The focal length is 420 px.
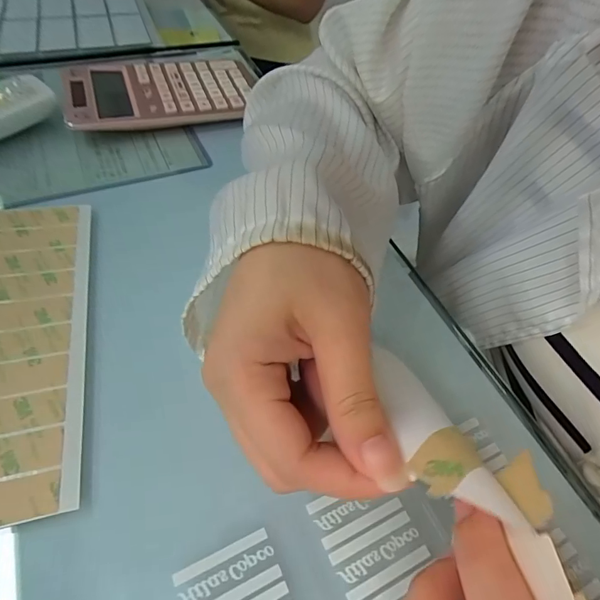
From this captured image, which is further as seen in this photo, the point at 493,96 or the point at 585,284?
the point at 493,96

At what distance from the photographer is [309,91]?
25.6 centimetres

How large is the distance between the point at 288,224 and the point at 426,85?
163mm

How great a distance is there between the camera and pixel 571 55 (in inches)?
7.58

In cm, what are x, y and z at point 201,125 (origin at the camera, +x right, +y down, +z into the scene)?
(-9.2, -16.1, 38.5)

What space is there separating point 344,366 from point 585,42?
7.18 inches

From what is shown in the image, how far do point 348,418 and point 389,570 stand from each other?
86 millimetres

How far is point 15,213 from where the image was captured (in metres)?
0.292

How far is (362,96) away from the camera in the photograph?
0.946 ft

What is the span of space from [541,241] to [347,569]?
0.197 m

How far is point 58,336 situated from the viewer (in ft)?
0.784

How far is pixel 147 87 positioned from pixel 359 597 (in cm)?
42.9

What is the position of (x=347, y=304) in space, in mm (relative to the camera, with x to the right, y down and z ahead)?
(17, 2, 148)

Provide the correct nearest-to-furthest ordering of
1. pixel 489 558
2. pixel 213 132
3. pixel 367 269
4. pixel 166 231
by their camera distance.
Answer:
pixel 489 558, pixel 367 269, pixel 166 231, pixel 213 132

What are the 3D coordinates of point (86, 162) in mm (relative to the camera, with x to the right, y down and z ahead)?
(-180, -116, 350)

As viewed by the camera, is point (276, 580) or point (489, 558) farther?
point (276, 580)

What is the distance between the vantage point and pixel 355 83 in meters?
0.290

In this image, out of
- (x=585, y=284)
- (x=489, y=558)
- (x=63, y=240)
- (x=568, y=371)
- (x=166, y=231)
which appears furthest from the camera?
(x=166, y=231)

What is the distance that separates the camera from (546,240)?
0.233m

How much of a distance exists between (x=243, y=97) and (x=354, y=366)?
338mm

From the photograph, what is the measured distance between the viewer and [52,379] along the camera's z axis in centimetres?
22.2

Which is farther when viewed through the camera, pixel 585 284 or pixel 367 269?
pixel 585 284

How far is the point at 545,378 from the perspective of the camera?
24.4 cm
